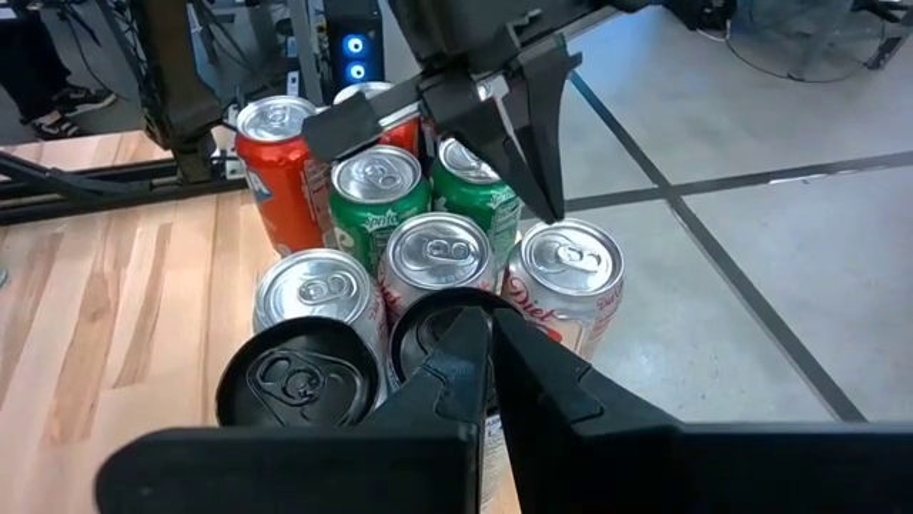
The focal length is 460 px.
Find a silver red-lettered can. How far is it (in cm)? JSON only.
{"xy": [565, 263], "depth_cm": 24.5}
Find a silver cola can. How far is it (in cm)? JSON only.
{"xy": [315, 284], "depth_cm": 23.2}
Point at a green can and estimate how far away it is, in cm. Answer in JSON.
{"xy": [381, 190], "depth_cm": 27.4}
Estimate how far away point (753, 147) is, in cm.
225.2
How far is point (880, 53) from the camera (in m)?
2.805
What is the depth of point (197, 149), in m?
0.613
